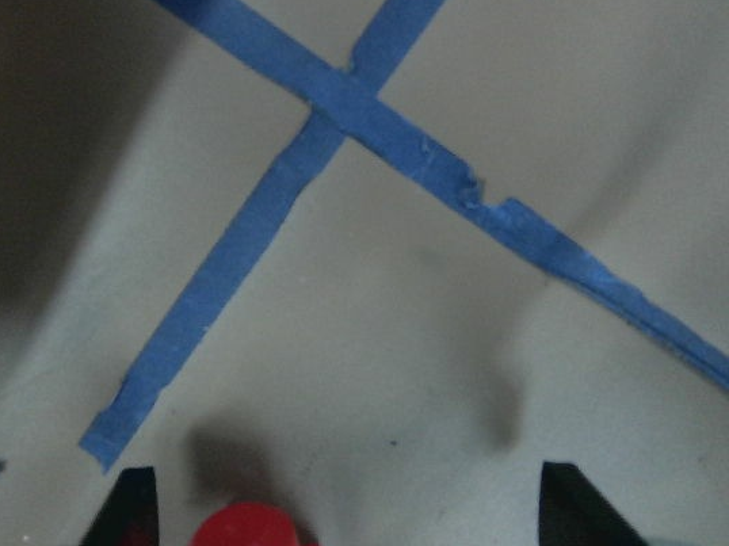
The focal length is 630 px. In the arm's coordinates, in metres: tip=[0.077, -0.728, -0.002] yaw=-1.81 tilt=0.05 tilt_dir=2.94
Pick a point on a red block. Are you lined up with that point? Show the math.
Red block: at (256, 542)
Spot straight below the gripper: (344, 480)
Error right in the picture ≈ -0.020 m
Error up in the picture ≈ -0.002 m
Picture right, in the arm's axes = (cos(yaw), sin(yaw)) = (cos(-1.81), sin(-1.81)) = (-0.237, -0.972)
Picture up, in the arm's axes = (-sin(yaw), cos(yaw)) = (0.972, -0.237)
Move = error right × picture right + error up × picture up = -0.020 × (-0.237, -0.972) + (-0.002) × (0.972, -0.237) = (0.003, 0.020) m
New position = tip + move = (0.077, -0.728) + (0.003, 0.020) = (0.080, -0.708) m
Length of the move = √(0.003² + 0.020²) = 0.02022 m
Lined up (within 0.02 m)? 0.02022 ≥ 0.02, so no
